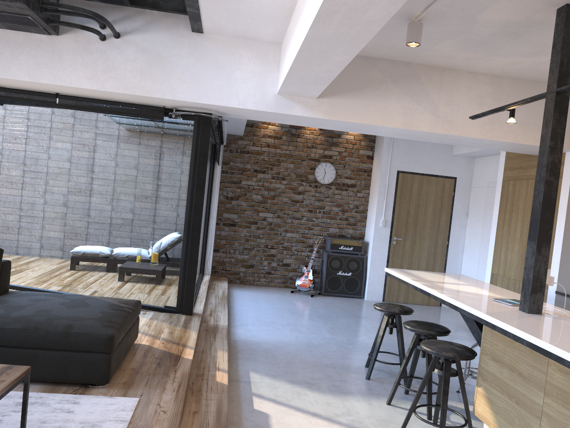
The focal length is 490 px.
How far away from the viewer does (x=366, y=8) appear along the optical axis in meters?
2.37

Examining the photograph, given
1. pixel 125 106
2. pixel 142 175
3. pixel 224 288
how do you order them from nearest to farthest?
pixel 125 106 < pixel 142 175 < pixel 224 288

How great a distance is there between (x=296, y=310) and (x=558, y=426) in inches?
179

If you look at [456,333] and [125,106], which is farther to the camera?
[456,333]

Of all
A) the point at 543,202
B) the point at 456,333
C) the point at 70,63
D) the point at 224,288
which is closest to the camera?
the point at 543,202

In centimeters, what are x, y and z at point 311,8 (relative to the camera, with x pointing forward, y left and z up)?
(270, -15, 116)

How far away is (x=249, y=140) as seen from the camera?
26.4ft

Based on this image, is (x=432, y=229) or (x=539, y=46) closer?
(x=539, y=46)

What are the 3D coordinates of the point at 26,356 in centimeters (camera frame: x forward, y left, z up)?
(295, 154, -80)

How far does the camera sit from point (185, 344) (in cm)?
407

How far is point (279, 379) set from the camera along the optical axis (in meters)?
4.06

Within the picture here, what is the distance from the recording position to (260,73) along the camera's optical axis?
4475mm

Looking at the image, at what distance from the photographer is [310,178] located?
821 centimetres

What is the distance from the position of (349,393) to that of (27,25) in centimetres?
395

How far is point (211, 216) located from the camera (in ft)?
25.0

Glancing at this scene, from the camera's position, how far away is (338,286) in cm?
799

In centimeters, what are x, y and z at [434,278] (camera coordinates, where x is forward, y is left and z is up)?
(445, -135, -51)

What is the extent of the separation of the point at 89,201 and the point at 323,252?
4024 mm

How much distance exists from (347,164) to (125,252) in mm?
4311

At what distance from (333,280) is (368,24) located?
5747 millimetres

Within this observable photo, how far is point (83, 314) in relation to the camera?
326cm

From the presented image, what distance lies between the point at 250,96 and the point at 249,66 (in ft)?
0.88

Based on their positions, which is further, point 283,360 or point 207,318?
point 207,318
